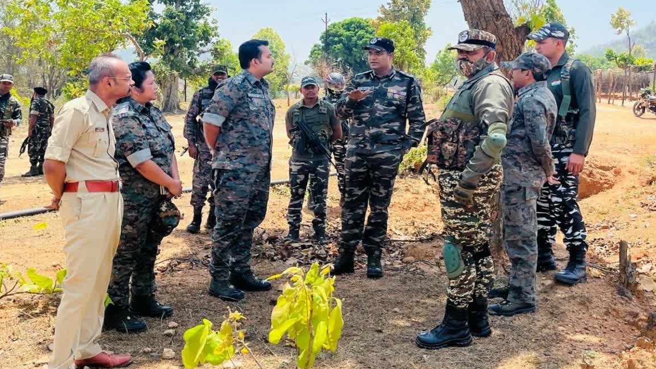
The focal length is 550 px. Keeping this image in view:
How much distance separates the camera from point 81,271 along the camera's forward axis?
2.84 m

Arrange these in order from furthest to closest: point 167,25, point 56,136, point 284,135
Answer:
point 167,25 > point 284,135 > point 56,136

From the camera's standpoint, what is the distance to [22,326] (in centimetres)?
370

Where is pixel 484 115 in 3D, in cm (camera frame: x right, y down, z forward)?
(91, -41, 320)

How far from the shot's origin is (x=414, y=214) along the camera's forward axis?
772 centimetres

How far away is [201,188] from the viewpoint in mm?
6447

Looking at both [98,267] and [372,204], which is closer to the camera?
[98,267]

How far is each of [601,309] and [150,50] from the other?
27.8m

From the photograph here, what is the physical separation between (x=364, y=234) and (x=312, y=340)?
272cm

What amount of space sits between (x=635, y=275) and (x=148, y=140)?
4008mm

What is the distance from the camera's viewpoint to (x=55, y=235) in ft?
20.8

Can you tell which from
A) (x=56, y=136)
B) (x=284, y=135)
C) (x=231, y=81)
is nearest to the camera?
(x=56, y=136)

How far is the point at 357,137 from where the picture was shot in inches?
190

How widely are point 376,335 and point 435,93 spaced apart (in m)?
31.2

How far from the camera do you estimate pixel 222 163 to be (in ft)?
13.5

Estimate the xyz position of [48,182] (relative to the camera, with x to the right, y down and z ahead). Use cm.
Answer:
(-142, -1, 278)

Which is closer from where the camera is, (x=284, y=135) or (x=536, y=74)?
(x=536, y=74)

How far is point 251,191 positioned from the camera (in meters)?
4.22

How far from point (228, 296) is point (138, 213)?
1.13 m

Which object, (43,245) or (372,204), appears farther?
(43,245)

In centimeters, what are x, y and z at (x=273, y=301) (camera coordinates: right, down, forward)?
(-43, 92, 430)

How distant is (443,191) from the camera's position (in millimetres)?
3452

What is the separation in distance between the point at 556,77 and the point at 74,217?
374cm
